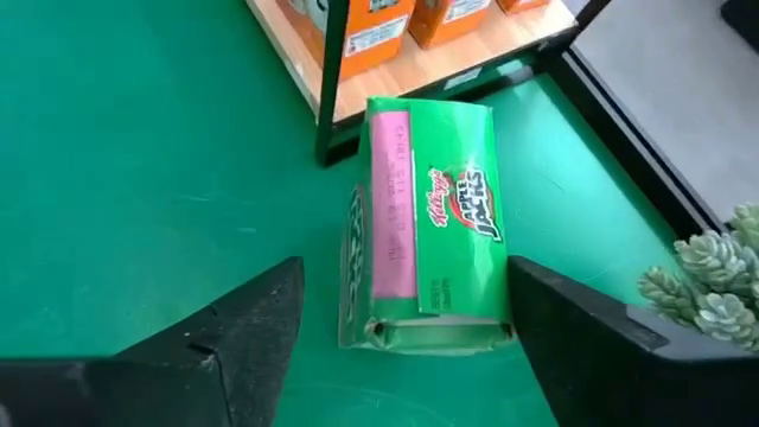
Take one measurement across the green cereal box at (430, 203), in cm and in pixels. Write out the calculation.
Actual span ≈ 7.2 cm
Opposite edges: (425, 354), (434, 99)
Span in pixels = √((434 - 425)² + (354 - 99)²) = 255 px
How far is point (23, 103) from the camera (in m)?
0.215
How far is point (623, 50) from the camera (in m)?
1.554
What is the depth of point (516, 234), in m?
0.246
